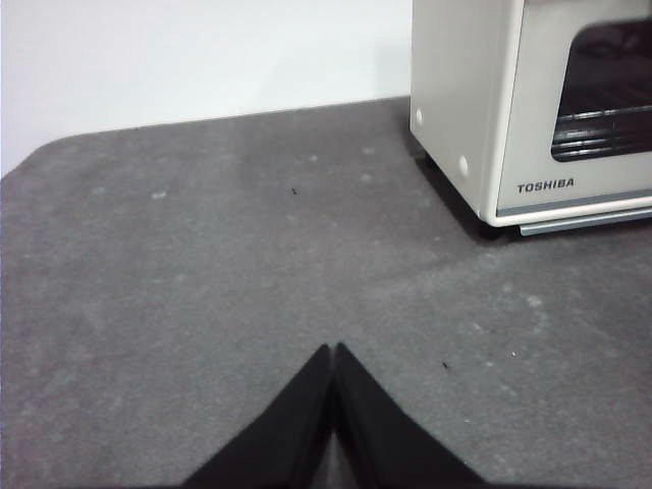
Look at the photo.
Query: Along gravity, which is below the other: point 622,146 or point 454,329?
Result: point 454,329
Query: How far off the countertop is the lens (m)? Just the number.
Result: 0.211
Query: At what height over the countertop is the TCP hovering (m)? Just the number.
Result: 0.119
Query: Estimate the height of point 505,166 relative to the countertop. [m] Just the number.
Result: 0.073
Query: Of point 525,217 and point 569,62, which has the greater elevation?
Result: point 569,62
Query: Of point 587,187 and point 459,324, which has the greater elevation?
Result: point 587,187
